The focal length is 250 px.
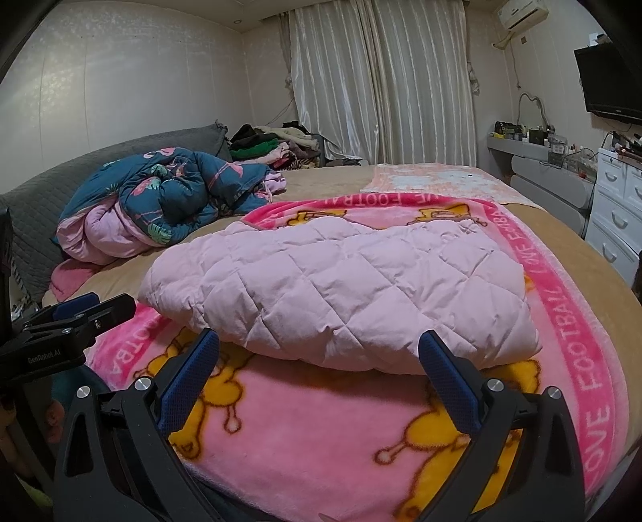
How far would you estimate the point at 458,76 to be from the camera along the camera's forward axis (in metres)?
1.823

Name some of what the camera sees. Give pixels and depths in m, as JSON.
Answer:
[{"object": "blanket", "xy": [321, 434], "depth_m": 0.209}, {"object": "jacket", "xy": [337, 293], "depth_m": 0.263}]

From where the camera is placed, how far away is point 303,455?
19.0cm

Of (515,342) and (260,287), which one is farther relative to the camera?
(260,287)

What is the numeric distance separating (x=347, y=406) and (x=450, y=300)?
0.157 m

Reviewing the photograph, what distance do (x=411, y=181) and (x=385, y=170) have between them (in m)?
0.420

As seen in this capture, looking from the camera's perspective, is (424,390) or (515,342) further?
(424,390)

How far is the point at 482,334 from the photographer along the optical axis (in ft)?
0.609

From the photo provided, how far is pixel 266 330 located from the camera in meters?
0.264

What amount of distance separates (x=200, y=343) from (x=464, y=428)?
11.7 cm

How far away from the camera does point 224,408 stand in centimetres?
24.3

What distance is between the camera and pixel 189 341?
0.345 meters

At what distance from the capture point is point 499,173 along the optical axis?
2255 millimetres

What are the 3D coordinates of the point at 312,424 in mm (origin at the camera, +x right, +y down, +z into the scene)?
(-7, 170, 220)

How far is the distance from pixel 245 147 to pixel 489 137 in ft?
8.947

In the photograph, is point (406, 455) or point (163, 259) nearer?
point (406, 455)

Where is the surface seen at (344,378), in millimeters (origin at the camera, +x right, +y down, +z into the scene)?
(29, 134, 265)

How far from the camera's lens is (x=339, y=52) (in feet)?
6.778
